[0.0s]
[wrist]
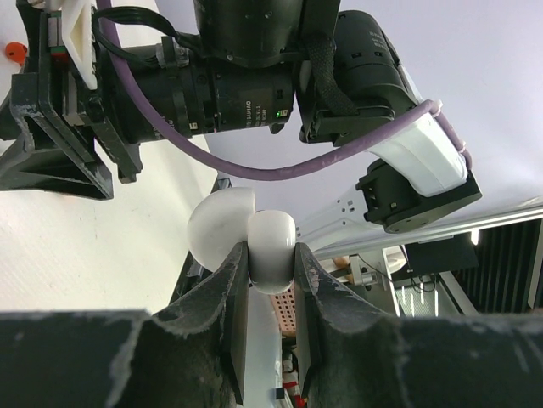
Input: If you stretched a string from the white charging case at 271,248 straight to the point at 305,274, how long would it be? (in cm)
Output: approx 3.0 centimeters
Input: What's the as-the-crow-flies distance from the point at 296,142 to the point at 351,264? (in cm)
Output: Somewhere around 55.4 centimeters.
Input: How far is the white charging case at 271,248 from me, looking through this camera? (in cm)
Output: It's 13.2 centimeters away.
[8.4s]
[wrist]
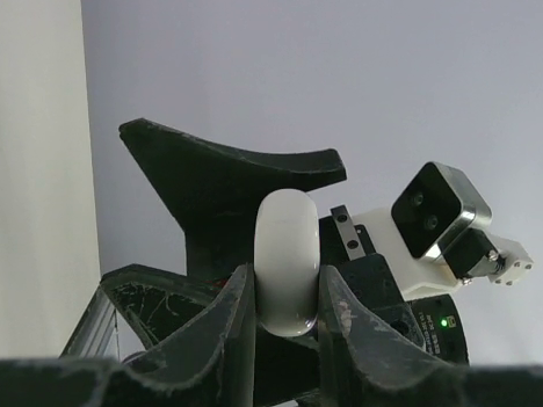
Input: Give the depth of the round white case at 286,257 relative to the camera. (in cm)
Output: Roughly 13.2 centimeters from the viewpoint.
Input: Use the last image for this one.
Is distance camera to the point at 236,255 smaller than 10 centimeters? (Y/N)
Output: N
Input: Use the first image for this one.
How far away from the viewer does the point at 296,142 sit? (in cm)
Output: Estimated at 83.3 centimeters.
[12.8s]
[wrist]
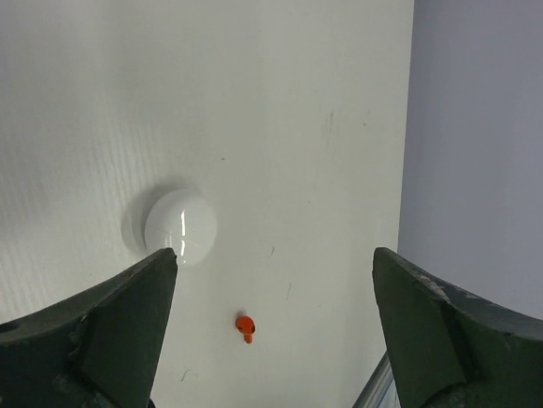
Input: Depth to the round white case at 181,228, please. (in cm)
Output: Roughly 21.1 centimeters from the viewpoint.
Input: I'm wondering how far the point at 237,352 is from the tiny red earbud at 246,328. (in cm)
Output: They're about 2.4 centimeters apart.
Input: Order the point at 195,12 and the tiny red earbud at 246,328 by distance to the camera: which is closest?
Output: It's the point at 195,12.
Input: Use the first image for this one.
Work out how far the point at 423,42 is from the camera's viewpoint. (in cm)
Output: I'd estimate 71.9 centimeters.
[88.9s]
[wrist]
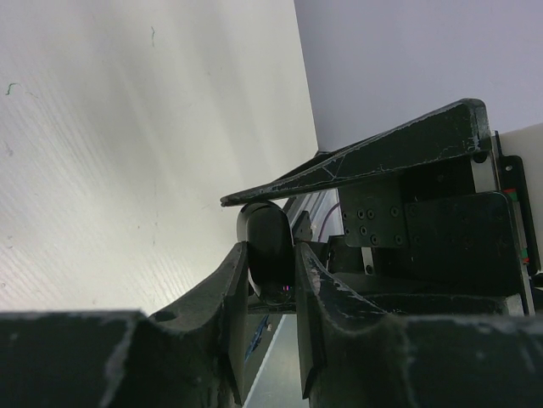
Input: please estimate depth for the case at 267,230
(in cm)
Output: 14.4 centimeters from the camera.
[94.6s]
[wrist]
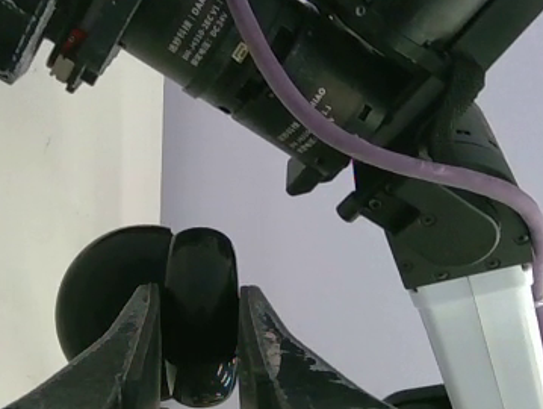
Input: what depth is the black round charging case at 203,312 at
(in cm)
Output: It's roughly 14.0 centimeters from the lens.
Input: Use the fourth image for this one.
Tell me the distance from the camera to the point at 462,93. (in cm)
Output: The depth is 61.0 centimeters.
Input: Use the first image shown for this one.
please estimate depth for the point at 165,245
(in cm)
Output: About 46.5 centimeters from the camera.
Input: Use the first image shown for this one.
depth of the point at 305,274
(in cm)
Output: Somewhere near 10.4 centimeters.
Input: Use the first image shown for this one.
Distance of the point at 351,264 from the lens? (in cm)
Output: 118.7 centimeters or so.
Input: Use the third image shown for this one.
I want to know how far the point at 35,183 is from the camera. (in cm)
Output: Estimated at 15.9 centimeters.
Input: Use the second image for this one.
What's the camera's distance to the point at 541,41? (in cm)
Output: The depth is 74.0 centimeters.
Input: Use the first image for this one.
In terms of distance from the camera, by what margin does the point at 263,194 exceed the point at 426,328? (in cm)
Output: Approximately 87.5 centimeters.
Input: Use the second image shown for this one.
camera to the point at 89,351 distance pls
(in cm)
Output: It's roughly 63.7 centimeters from the lens.
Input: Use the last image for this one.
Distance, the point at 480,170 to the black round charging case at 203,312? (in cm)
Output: They're about 15.3 centimeters apart.
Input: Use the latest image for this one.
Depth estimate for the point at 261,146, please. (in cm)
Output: Close to 86.8 centimeters.
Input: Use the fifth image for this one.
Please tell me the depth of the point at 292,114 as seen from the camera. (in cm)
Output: The depth is 23.9 centimeters.
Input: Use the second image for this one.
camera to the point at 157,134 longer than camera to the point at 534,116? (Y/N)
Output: N
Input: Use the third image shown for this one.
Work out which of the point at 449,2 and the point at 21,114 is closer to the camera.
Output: The point at 21,114 is closer to the camera.
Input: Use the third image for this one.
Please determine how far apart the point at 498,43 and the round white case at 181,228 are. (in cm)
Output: That's roughly 59.7 centimeters.
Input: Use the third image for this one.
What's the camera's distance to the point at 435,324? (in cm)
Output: 9.0 centimeters, roughly.
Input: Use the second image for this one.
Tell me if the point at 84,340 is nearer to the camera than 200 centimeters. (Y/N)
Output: Y
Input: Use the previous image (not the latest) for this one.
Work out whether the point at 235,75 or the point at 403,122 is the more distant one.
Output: Farther: the point at 403,122
